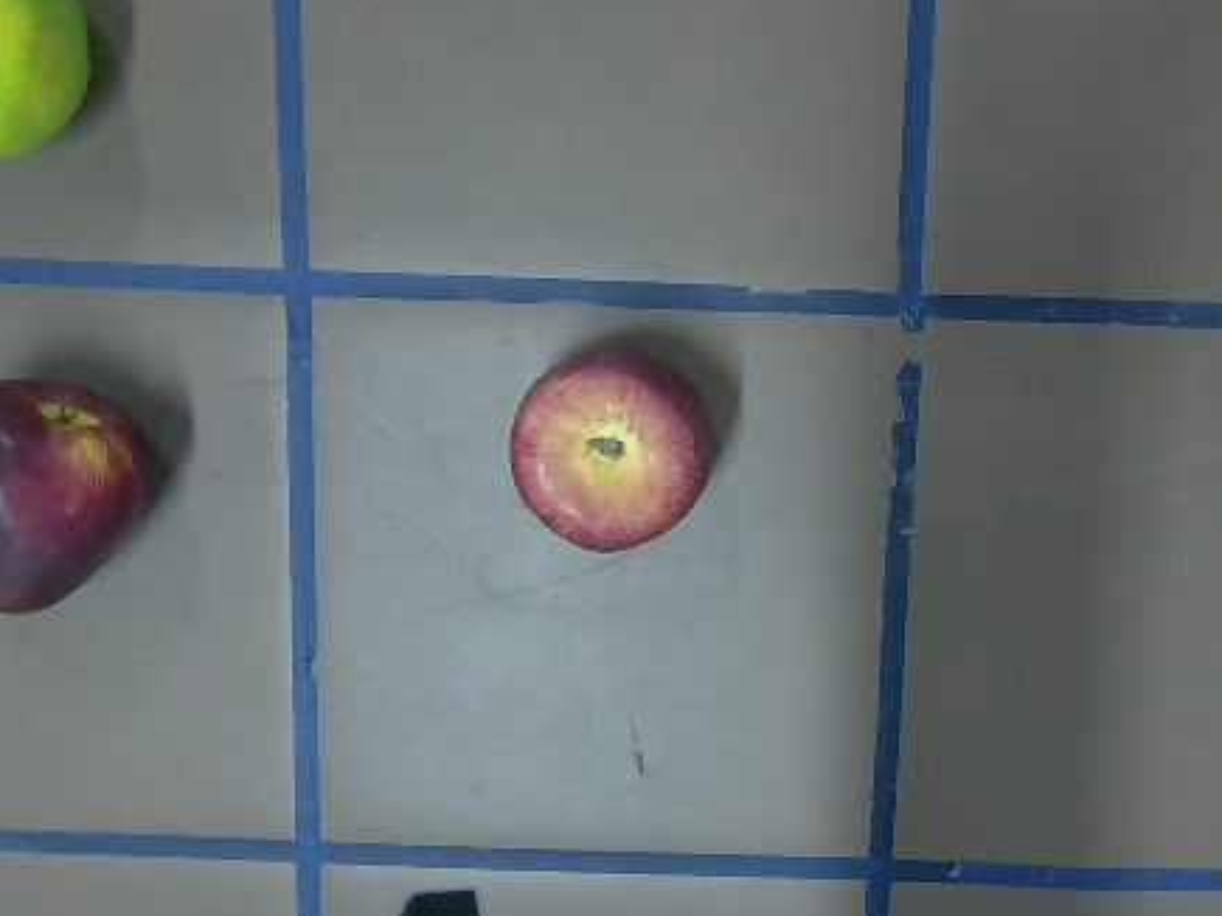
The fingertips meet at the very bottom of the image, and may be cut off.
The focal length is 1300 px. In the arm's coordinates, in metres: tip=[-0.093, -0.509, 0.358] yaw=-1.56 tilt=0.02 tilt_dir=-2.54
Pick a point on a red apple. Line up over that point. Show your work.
Red apple: pixel (26, 470)
Spot straight below the gripper: (798, 474)
Offset right in the image ≈ -0.270 m
Offset up in the image ≈ 0.017 m
Image right, in the arm's axes = (cos(yaw), sin(yaw)) = (cos(-1.56), sin(-1.56)) = (0.011, -1.000)
Image up, in the arm's axes = (-sin(yaw), cos(yaw)) = (1.000, 0.011)
Move = offset right * image right + offset up * image up = -0.270 * (0.011, -1.000) + 0.017 * (1.000, 0.011) = (0.014, 0.270) m
Target = tip + move = (-0.093, -0.509) + (0.014, 0.270) = (-0.079, -0.239) m
Distance to move = sqrt(0.014^2 + 0.270^2) = 0.270 m
Lined up to begin with (within 0.02 m)? 0.270 >= 0.02, so no
